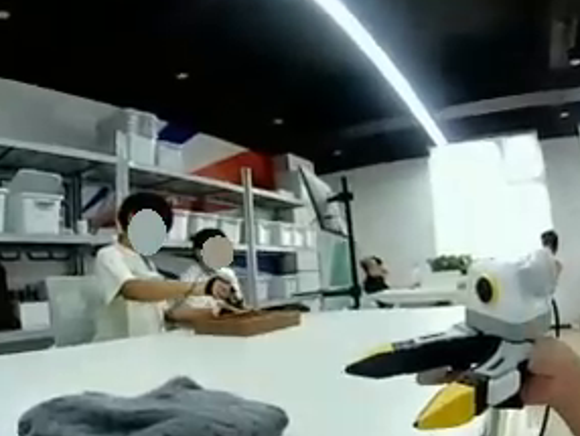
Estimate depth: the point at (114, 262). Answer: 168 cm
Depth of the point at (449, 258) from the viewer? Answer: 396 cm
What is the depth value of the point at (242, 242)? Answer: 402 cm
